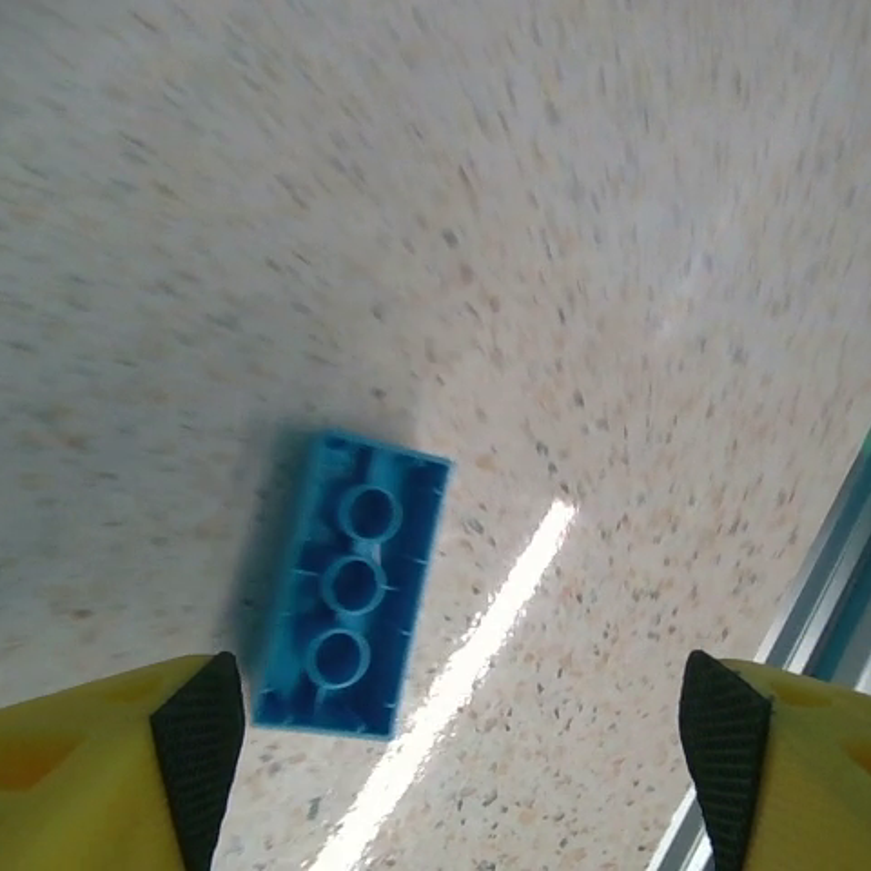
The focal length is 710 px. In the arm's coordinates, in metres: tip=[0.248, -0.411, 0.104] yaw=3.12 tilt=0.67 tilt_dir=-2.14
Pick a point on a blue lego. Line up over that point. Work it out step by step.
Blue lego: at (345, 585)
Spot straight below the gripper: (351, 614)
Offset right in the image ≈ -0.001 m
Offset up in the image ≈ 0.006 m
Image right, in the arm's axes = (cos(yaw), sin(yaw)) = (cos(3.12), sin(3.12)) = (-1.000, 0.022)
Image up, in the arm's axes = (-sin(yaw), cos(yaw)) = (-0.022, -1.000)
Move = offset right × image right + offset up × image up = -0.001 × (-1.000, 0.022) + 0.006 × (-0.022, -1.000) = (0.001, -0.006) m
Target = tip + move = (0.248, -0.411) + (0.001, -0.006) = (0.249, -0.417) m
Length of the move = √(0.001² + (-0.006)²) = 0.006 m
Already lined up (within 0.02 m)? 0.006 < 0.02, so yes
